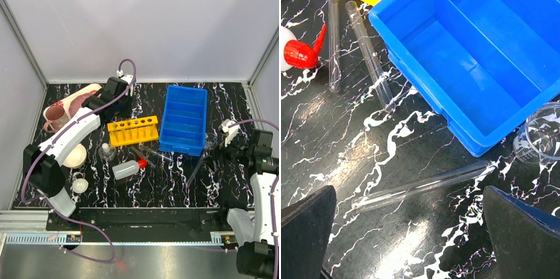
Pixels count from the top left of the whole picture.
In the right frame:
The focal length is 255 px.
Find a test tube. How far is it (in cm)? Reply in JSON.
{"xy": [422, 187], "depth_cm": 32.2}
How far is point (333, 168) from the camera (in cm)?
34.2
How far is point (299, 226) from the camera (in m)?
0.100
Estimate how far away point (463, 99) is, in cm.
32.7
